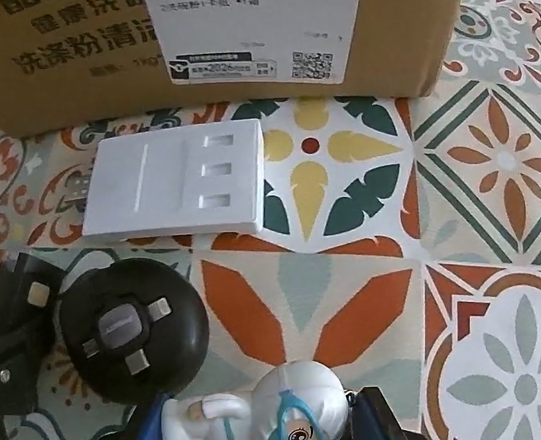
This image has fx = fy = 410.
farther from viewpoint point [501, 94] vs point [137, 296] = Point [501, 94]
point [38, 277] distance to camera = 15.1cm
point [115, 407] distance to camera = 14.5cm
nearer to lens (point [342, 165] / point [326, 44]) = Point [326, 44]
